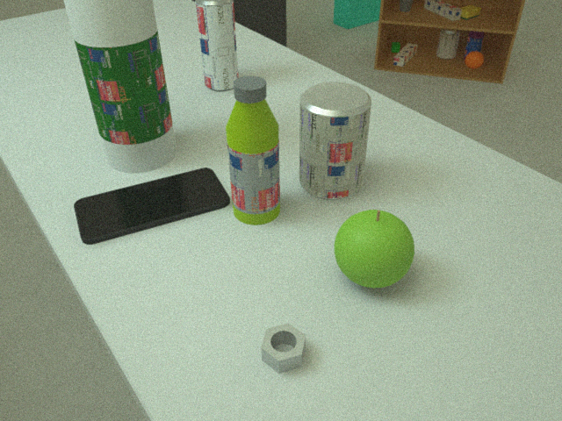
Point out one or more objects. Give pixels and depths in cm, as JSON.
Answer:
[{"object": "bottle", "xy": [253, 153], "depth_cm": 48.8}, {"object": "nut", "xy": [279, 338], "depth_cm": 41.9}]

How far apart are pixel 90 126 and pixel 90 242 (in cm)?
25.4

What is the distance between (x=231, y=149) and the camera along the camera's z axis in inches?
19.54

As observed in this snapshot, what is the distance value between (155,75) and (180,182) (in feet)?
0.398

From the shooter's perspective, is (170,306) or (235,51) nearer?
(170,306)

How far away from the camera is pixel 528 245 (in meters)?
0.513

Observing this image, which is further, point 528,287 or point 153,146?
point 153,146

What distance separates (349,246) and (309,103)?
6.37 inches

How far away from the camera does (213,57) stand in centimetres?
75.6

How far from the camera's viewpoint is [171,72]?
85.2 cm

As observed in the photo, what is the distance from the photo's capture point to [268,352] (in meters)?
0.398

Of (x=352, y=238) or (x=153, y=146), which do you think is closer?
(x=352, y=238)

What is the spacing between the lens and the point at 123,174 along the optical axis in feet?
2.038

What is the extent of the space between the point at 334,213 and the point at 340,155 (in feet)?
0.210

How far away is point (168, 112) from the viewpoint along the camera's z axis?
0.613 meters

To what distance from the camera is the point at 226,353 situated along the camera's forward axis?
0.417 metres

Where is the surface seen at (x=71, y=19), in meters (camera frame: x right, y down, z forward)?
(-0.212, -0.193, 0.523)

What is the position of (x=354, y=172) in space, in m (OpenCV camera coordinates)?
(0.079, -0.041, 0.556)
